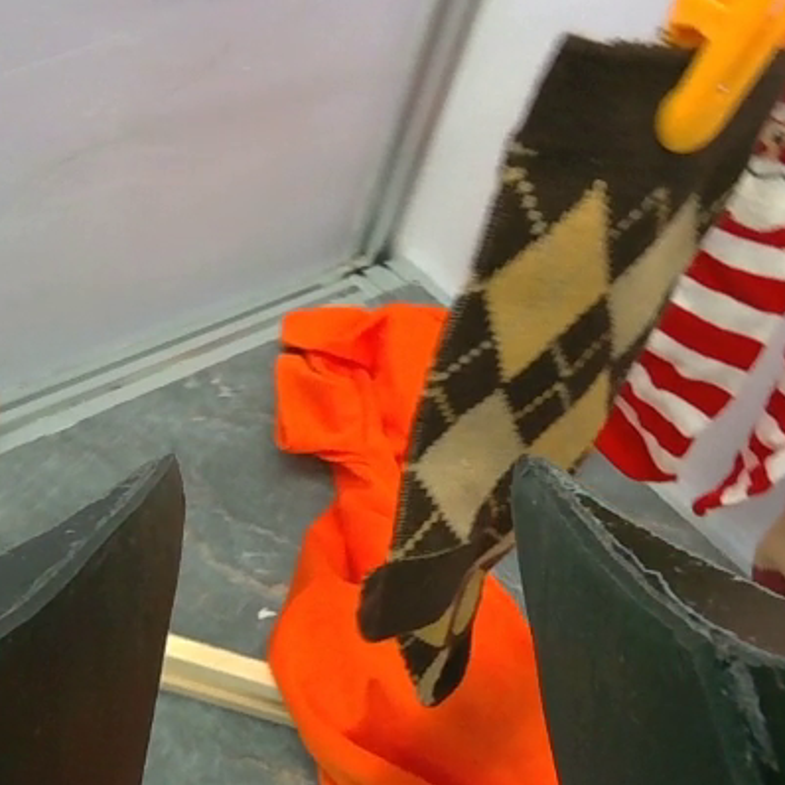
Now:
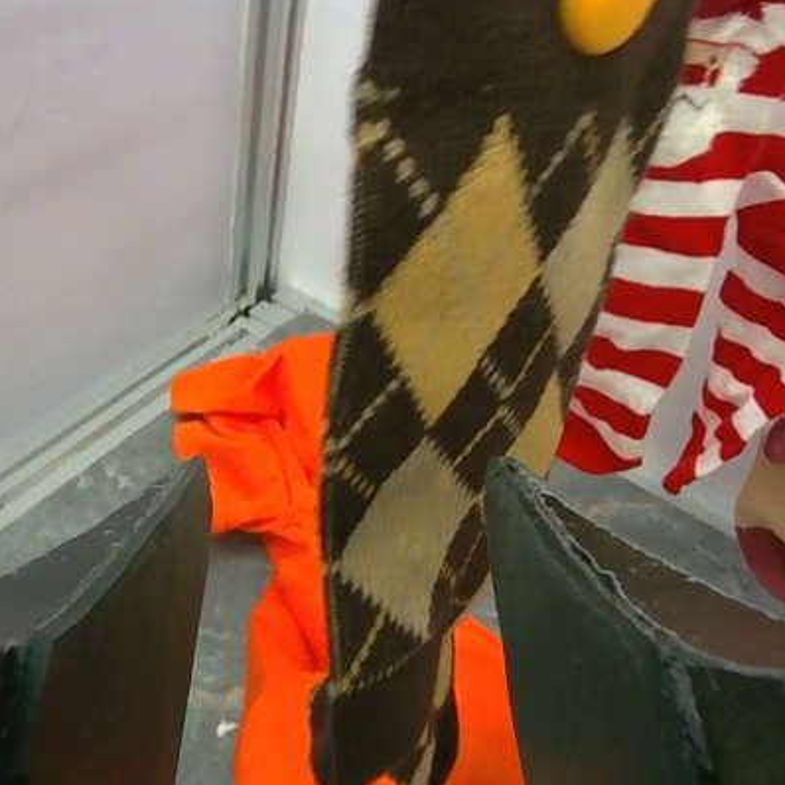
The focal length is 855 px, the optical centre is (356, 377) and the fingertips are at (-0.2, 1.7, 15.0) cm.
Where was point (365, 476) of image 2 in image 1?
[445, 403]
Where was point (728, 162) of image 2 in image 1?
out of view
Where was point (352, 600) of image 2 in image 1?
[420, 494]
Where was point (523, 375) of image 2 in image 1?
[581, 363]
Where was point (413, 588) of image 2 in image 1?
[463, 503]
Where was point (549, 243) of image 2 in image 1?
[616, 272]
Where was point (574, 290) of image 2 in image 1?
[633, 311]
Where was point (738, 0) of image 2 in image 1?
out of view
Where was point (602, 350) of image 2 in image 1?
[663, 371]
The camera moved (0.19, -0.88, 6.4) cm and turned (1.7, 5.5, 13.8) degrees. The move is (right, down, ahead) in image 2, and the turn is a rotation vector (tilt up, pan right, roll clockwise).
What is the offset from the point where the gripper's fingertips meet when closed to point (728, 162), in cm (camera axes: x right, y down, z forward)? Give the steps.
In image 1: out of view, so can't triangulate
Depth ≈ 31.6 cm
Right of the camera = (x − centre x) × depth / focal length = (728 − 356) × 31.6 / 855 = 13.7 cm
Down from the camera = (y − centre y) × depth / focal length = (162 − 377) × 31.6 / 855 = -7.9 cm
From the fingertips = (right, down, depth) − fingertips = (13.7, -7.9, 31.6) − (-0.2, 1.7, 15.0) = (13.9, -9.6, 16.6) cm
Between the fingers? no
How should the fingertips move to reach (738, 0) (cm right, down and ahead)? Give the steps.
In image 1: out of view, so can't triangulate
Depth ≈ 27.4 cm
Right of the camera ≈ 12.4 cm
Down from the camera ≈ -12.2 cm
From the fingertips = (right, down, depth) − fingertips = (12.4, -12.2, 27.4) − (-0.2, 1.7, 15.0) = (12.6, -13.9, 12.4) cm
Between the fingers? no
